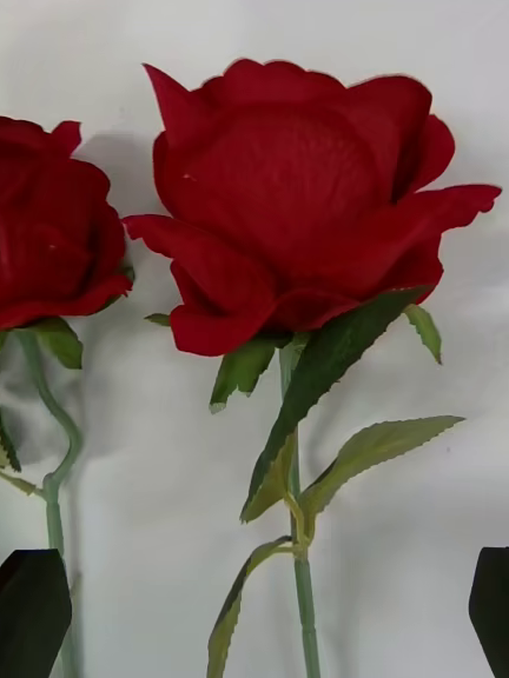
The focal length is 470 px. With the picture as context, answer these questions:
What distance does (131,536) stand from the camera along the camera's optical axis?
0.205 meters

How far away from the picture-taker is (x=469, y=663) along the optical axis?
0.170 meters

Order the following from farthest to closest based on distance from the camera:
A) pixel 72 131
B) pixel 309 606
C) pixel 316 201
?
pixel 309 606
pixel 72 131
pixel 316 201

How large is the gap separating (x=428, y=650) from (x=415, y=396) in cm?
10.1

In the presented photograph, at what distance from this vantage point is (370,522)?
170 millimetres

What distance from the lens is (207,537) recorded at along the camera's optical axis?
19.3 centimetres

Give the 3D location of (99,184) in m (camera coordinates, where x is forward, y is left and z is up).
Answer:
(0.159, 0.054, 0.054)

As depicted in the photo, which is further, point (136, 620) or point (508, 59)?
point (136, 620)

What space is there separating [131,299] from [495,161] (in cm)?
13.2

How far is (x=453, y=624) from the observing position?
169 mm

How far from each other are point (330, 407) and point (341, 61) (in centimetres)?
11.2

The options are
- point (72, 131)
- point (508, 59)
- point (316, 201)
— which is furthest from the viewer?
point (72, 131)

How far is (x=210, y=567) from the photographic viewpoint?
19.6cm

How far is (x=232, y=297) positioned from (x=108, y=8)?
12.4 cm

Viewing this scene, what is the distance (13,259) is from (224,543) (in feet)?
0.443

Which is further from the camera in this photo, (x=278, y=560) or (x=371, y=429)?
(x=278, y=560)

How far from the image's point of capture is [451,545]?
0.162 m

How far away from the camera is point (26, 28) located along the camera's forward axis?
0.551 feet

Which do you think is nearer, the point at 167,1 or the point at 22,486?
the point at 167,1

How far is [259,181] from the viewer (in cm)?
9.7

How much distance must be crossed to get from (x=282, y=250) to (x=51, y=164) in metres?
0.078

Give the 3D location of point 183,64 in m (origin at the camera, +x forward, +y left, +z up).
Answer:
(0.153, 0.024, 0.093)

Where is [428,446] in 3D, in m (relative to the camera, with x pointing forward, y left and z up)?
(0.157, -0.059, -0.037)
